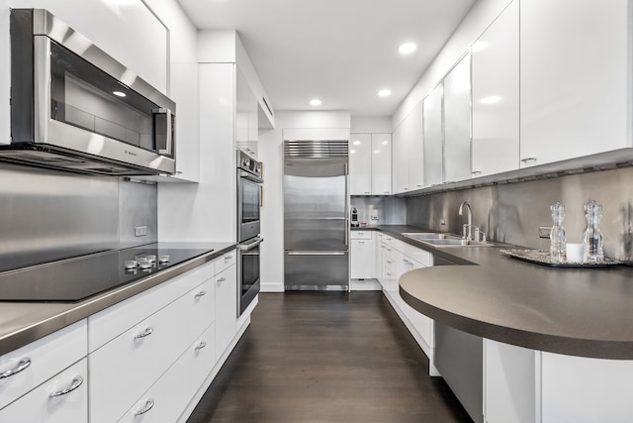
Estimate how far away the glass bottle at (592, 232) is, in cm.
144.8
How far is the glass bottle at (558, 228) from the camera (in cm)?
157.1
